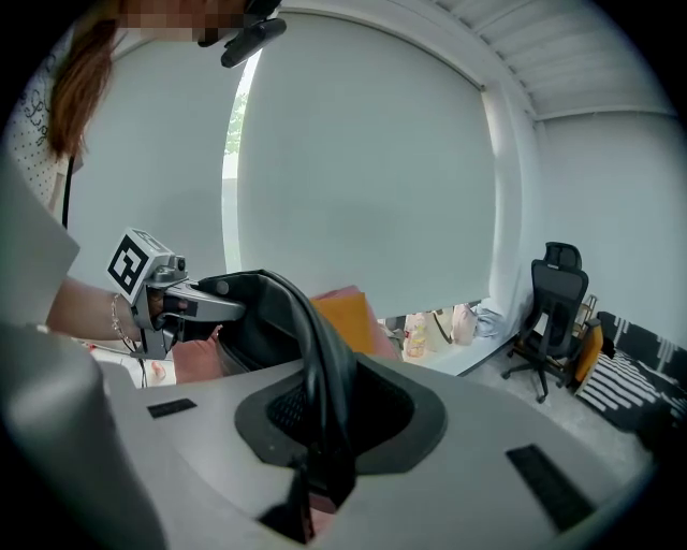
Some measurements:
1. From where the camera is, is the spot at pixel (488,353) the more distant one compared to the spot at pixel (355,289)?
Yes.
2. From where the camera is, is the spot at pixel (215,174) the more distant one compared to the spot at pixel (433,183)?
No.
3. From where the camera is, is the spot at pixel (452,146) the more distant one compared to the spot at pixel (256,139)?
Yes.
